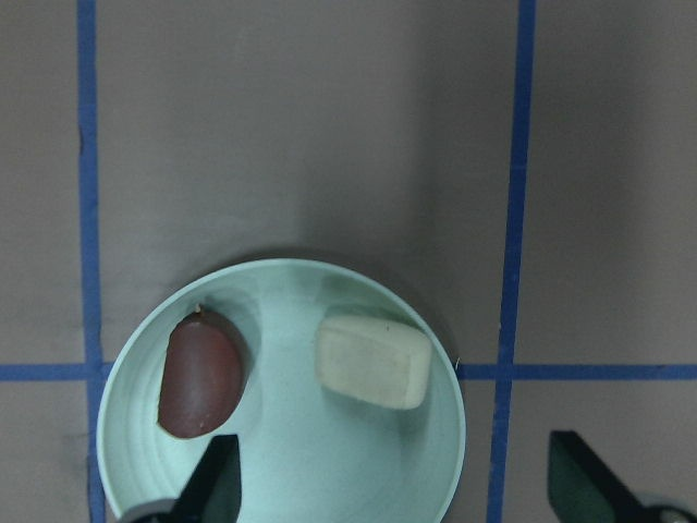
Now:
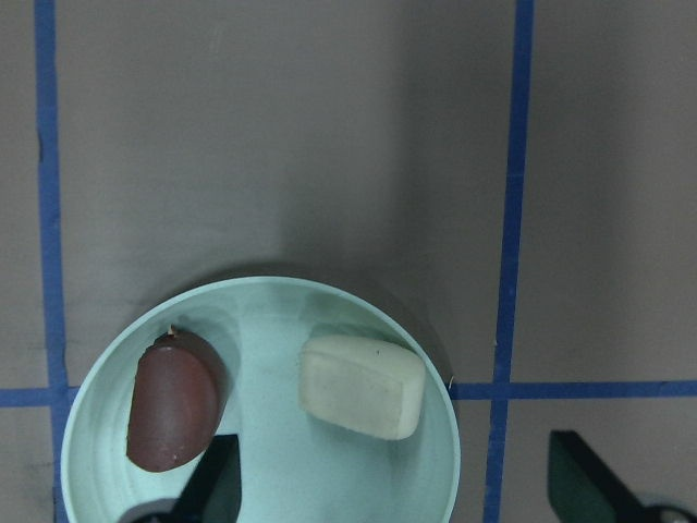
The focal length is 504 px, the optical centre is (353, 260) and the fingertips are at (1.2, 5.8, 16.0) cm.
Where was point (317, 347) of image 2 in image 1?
[332, 323]
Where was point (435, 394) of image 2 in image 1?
[441, 372]
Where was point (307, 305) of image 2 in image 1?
[323, 288]
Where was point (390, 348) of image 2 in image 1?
[400, 326]
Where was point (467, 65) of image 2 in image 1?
[475, 65]
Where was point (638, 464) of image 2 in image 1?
[639, 446]
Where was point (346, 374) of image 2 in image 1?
[358, 348]
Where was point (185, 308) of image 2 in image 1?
[211, 289]
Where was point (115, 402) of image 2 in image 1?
[146, 377]
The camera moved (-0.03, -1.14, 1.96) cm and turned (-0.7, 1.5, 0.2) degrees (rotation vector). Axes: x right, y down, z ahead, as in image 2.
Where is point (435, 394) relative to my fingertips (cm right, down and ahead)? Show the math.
Same point in image 1: (441, 372)
Lens distortion: small
Corrected for the turn = (441, 372) rotated by (0.7, -1.5, -0.2) degrees = (428, 365)
Parallax in y = 365 − 394 = -29 px
Pixels from centre = 365 − 260 = 105 px
Depth = (focal length × move down − pixels from centre × move ahead) / parallax = (504 × (-1.14) − 105 × 1.96) / (-29) = (-574.56 − 205.8) / (-29) = -780.36 / (-29) = 26.9 cm
Right of the camera = (x − centre x) × depth / focal length = (435 − 353) × 26.9 / 504 = 4.4 cm
Down from the camera = (y − centre y) × depth / focal length = (394 − 260) × 26.9 / 504 = 7.2 cm
From the fingertips = (right, down, depth) − fingertips = (4.4, 7.2, 26.9) − (1.2, 5.8, 16.0) = (3.2, 1.4, 10.9) cm
Between the fingers? no
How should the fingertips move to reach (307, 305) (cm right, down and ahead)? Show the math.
Same point in image 1: (323, 288)
Lens distortion: small
Corrected for the turn = (323, 288) rotated by (0.7, -1.5, -0.2) degrees = (310, 282)
Parallax in y = 282 − 305 = -23 px
Pixels from centre = 282 − 260 = 22 px
Depth = (focal length × move down − pixels from centre × move ahead) / parallax = (504 × (-1.14) − 22 × 1.96) / (-23) = (-574.56 − 43.12) / (-23) = -617.68 / (-23) = 26.9 cm
Right of the camera = (x − centre x) × depth / focal length = (307 − 353) × 26.9 / 504 = -2.5 cm
Down from the camera = (y − centre y) × depth / focal length = (305 − 260) × 26.9 / 504 = 2.4 cm
From the fingertips = (right, down, depth) − fingertips = (-2.5, 2.4, 26.9) − (1.2, 5.8, 16.0) = (-3.7, -3.4, 10.9) cm
Between the fingers? no
